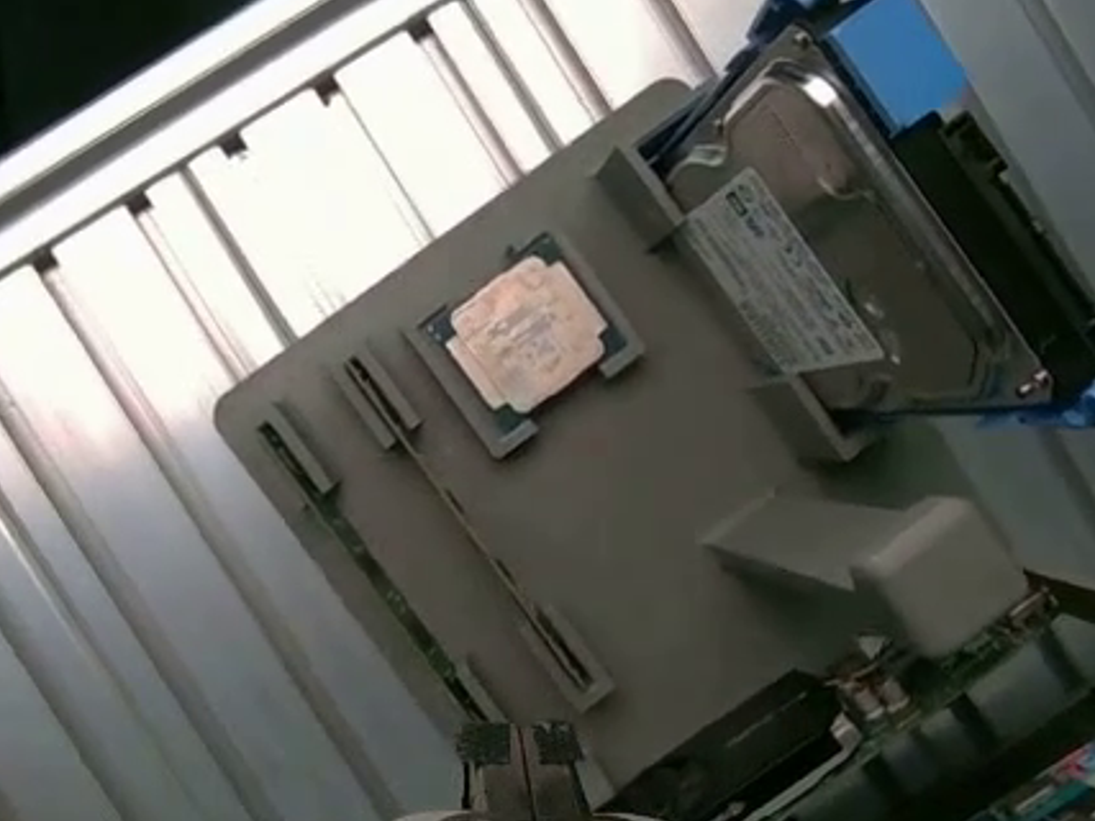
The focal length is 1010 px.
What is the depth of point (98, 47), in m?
1.114
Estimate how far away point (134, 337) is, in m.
0.365
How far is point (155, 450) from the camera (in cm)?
36.5
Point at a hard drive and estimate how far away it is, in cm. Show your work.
Pixel: (886, 268)
Opposite edges: (746, 67), (986, 409)
Apparent span = √((986 - 746)² + (409 - 67)²) = 418 px
Actual span ≈ 10.0 cm
Distance = focal length · actual span / apparent span = 1010 · 10.0 / 418 = 24.2 cm
